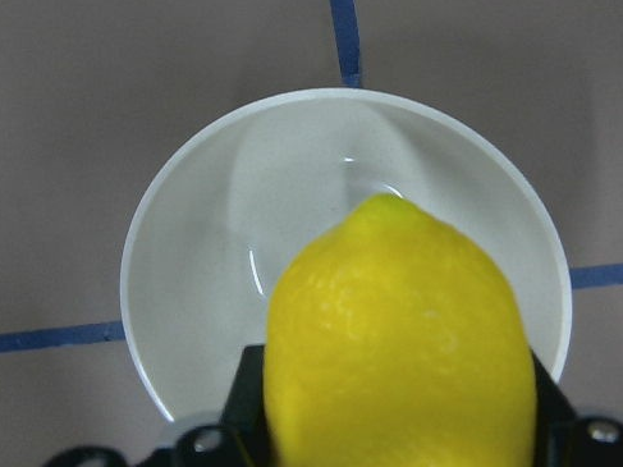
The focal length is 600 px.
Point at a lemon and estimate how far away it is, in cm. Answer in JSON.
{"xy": [399, 357], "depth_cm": 10.9}
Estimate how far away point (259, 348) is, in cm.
15.1
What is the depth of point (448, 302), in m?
0.114
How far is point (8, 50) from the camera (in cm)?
26.2
